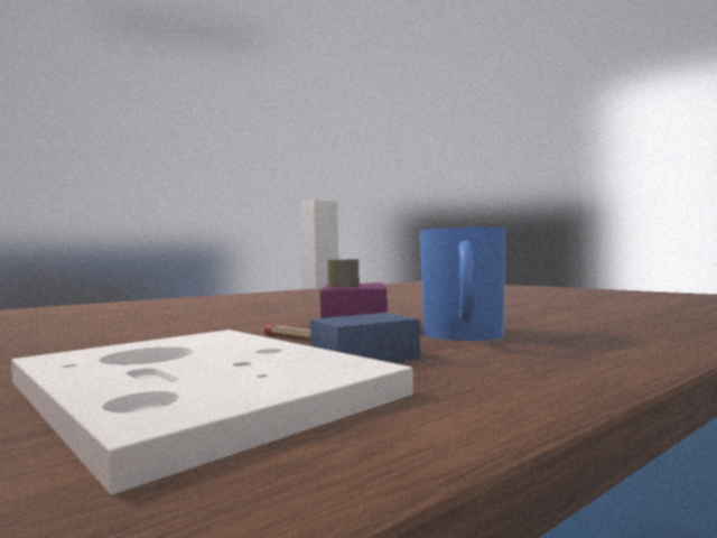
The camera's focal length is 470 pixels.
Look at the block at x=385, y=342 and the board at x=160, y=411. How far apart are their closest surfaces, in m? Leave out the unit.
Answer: 0.005
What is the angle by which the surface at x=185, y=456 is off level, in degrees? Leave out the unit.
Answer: 90
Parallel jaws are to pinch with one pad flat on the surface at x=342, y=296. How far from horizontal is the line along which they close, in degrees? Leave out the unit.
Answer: 0
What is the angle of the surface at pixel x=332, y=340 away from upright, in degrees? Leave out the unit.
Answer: 0
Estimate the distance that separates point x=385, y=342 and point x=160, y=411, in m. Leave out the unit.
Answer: 0.161
